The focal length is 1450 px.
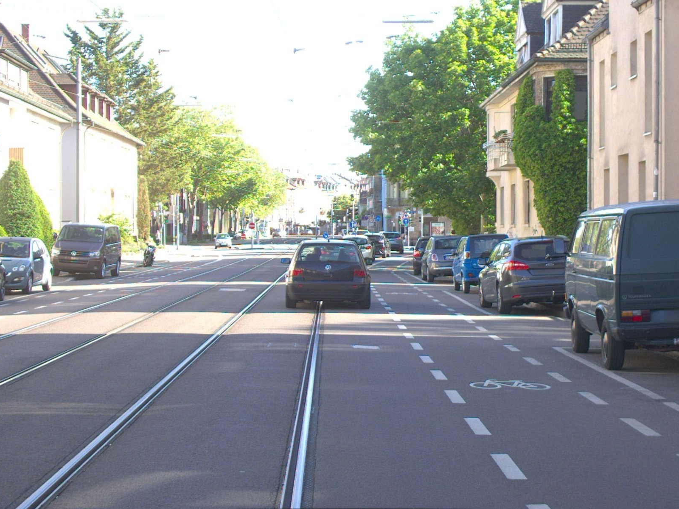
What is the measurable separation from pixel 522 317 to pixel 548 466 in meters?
18.3

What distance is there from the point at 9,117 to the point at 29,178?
15.1 feet

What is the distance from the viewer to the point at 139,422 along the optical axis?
12030 millimetres

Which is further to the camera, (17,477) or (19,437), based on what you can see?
(19,437)

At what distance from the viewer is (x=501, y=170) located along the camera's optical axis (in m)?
56.2

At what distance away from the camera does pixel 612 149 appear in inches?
1444

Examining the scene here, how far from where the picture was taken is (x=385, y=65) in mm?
67261

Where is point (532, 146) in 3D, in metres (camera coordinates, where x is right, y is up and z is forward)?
(6.10, 3.39, 45.83)

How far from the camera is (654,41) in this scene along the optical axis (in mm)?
31809

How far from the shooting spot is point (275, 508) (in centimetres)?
827

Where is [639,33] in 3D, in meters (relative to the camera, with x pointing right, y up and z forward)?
(6.89, 5.04, 33.37)

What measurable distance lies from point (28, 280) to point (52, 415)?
26334mm

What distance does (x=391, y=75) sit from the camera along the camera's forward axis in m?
67.0

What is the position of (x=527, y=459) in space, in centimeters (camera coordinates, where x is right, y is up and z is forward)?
(130, -141, 1008)

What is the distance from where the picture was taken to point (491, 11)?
66484 mm

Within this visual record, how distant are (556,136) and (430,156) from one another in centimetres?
1907

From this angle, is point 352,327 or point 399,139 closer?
point 352,327

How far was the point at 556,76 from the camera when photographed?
45816 mm

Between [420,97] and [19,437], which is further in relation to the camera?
[420,97]

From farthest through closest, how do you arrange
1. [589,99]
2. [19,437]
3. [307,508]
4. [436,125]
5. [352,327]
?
[436,125] > [589,99] > [352,327] > [19,437] > [307,508]

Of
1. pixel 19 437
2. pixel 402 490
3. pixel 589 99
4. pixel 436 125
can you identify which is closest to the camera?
pixel 402 490

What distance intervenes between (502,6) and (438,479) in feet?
196

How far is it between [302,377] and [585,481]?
6.73 m
